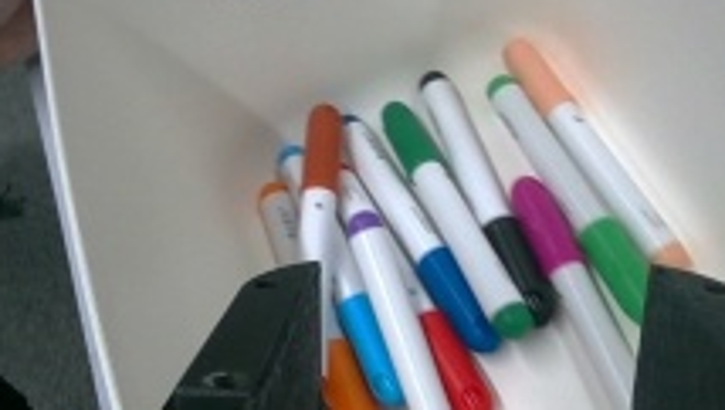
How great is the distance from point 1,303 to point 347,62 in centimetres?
112.8

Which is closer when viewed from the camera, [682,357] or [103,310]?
[682,357]

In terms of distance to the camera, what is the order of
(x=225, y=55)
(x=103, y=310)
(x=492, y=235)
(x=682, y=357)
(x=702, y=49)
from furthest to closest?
(x=225, y=55), (x=492, y=235), (x=702, y=49), (x=103, y=310), (x=682, y=357)

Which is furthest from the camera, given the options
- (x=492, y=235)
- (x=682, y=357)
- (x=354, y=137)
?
(x=354, y=137)

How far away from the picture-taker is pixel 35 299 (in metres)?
1.25

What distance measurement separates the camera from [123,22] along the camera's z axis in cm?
27.2

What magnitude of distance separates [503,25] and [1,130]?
4.542ft

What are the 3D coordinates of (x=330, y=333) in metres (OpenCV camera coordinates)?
(-0.012, 0.051, 0.288)

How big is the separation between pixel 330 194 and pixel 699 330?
0.24 metres

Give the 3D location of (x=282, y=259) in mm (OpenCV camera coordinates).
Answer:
(-33, 24, 315)

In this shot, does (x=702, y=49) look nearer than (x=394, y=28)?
Yes

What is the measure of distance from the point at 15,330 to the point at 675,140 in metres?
1.20

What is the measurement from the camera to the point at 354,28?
323 millimetres

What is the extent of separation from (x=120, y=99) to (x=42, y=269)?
44.83 inches

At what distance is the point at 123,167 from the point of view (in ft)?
0.74

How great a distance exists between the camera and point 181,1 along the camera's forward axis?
11.24 inches

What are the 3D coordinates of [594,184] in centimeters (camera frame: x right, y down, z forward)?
(9.5, -0.8, 29.7)

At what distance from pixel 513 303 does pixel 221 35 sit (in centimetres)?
15.6

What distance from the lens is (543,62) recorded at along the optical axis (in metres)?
0.33

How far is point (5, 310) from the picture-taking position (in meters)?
1.26

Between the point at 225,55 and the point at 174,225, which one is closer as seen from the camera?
the point at 174,225

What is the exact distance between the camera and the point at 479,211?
0.30m

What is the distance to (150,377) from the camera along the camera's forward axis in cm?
17.2
